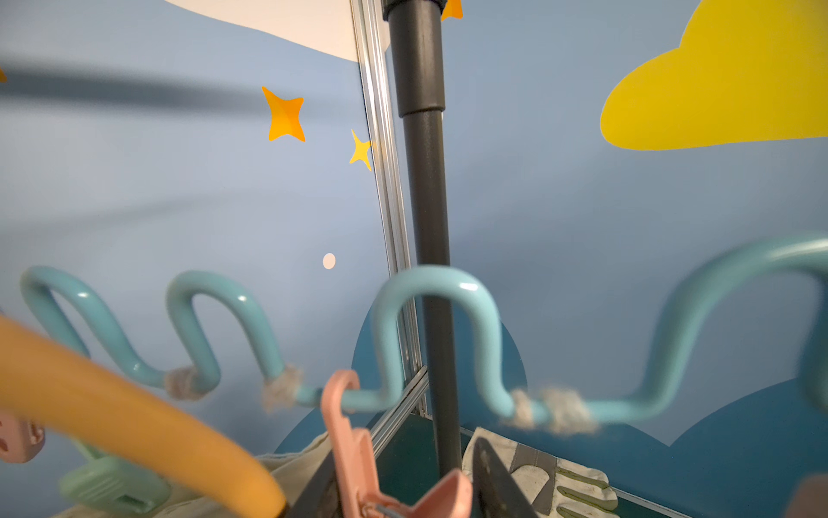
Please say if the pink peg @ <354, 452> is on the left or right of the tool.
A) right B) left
B
